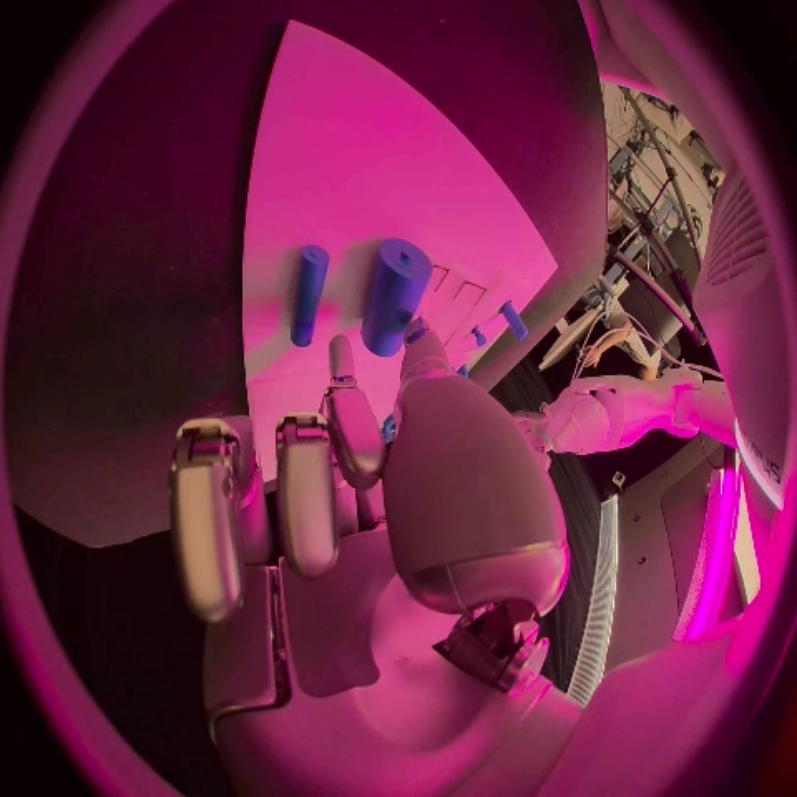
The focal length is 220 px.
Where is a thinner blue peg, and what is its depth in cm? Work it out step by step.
Location: (306, 294)
Opposite edges: (303, 346), (316, 246)
Size in the image = √((316 − 303)² + (346 − 246)²) = 101 px
Physical size ≈ 5.0 cm
Distance from the camera = focal length × physical size / size in the image = 220 × 5.0 / 101 = 10.9 cm
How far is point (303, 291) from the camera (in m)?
0.104
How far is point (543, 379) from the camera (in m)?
1.857
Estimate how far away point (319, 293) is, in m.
0.109
